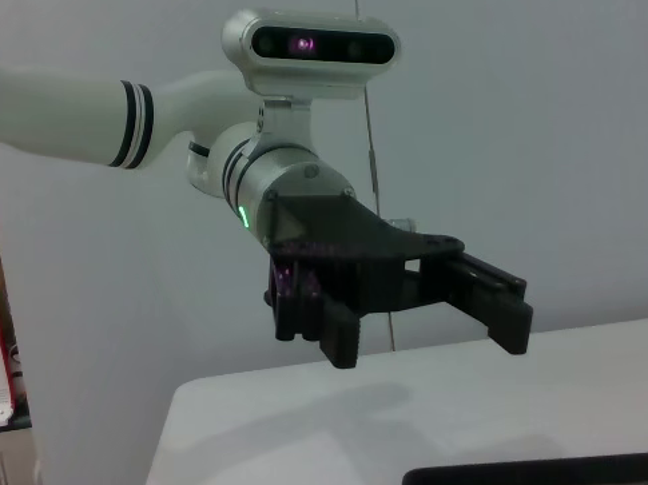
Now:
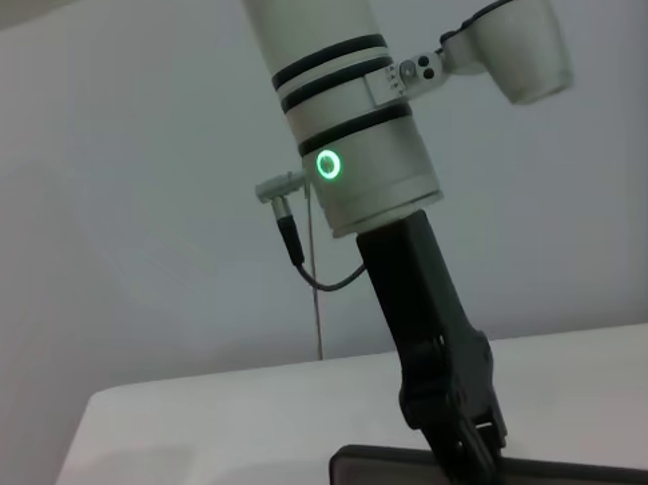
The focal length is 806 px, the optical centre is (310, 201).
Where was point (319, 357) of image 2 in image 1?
[392, 349]
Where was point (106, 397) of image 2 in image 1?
[190, 389]
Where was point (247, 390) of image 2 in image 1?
[324, 381]
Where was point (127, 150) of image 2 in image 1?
hidden
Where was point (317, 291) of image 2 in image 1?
hidden
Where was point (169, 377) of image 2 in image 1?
[247, 370]
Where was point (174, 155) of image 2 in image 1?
hidden
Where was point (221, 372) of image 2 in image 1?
[297, 364]
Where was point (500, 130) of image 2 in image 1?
[566, 120]
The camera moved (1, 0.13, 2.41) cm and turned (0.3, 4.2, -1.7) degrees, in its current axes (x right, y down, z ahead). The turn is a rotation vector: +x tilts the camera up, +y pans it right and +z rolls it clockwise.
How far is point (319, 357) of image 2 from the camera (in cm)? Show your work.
Same point in image 1: (392, 349)
Lens distortion: small
With the camera's turn undone = (392, 349) rotated by (-0.3, -4.2, 1.7) degrees = (328, 354)
Parallax in x = 328 − 319 = 9 px, too small to triangulate
Depth ≈ 85.5 cm
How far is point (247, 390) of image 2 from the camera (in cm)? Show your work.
Same point in image 1: (324, 381)
Lens distortion: small
With the camera's turn undone = (324, 381) rotated by (-0.3, -4.2, 1.7) degrees = (259, 385)
Parallax in x = 259 − 247 = 12 px
Pixels from centre = 259 − 310 = -51 px
Depth = (focal length × move right − pixels from centre × move ahead) ÷ parallax = (806 × 1 − (-51) × 2.41) ÷ 12 = (806 − (-122.91)) ÷ 12 = 928.91 ÷ 12 = 77.4 cm
